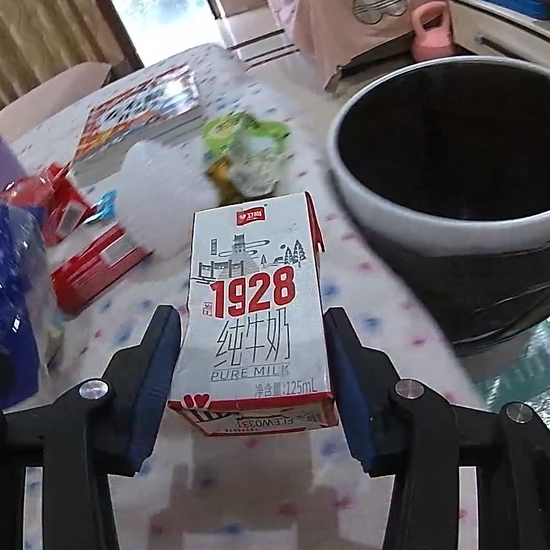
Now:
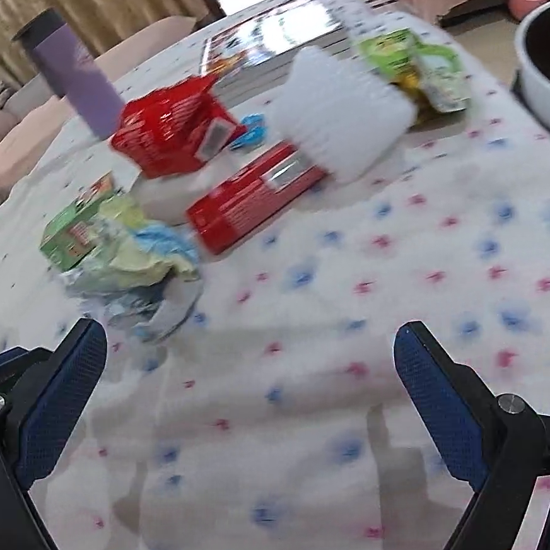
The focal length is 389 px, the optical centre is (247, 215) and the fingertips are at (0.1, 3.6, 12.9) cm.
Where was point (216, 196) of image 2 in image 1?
[66, 269]
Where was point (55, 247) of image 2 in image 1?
out of view
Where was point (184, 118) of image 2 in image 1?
[42, 204]
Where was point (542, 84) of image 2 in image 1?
[338, 170]
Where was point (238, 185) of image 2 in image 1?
[82, 260]
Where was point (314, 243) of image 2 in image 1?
[135, 309]
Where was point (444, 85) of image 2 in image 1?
[263, 168]
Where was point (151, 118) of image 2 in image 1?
[20, 201]
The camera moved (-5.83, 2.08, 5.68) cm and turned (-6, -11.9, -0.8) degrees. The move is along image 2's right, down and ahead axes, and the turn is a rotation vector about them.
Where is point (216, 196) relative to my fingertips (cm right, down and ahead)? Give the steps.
Same point in image 1: (66, 269)
Lens distortion: too large to triangulate
Depth ≈ 23.1 cm
Right of the camera = (x − centre x) × depth / focal length = (216 − 247) × 23.1 / 389 = -1.8 cm
Down from the camera = (y − centre y) × depth / focal length = (196 − 215) × 23.1 / 389 = -1.1 cm
From the fingertips = (right, down, depth) − fingertips = (-1.8, -1.1, 23.1) − (0.1, 3.6, 12.9) = (-1.9, -4.7, 10.2) cm
Would the fingertips close on that exact spot? no
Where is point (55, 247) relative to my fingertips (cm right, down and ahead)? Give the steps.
Same point in image 1: out of view, so can't triangulate
Depth ≈ 30.0 cm
Right of the camera ≈ -16.3 cm
Down from the camera ≈ 2.7 cm
From the fingertips = (right, down, depth) − fingertips = (-16.3, 2.7, 30.0) − (0.1, 3.6, 12.9) = (-16.4, -0.9, 17.1) cm
Would the fingertips close on that exact spot? no
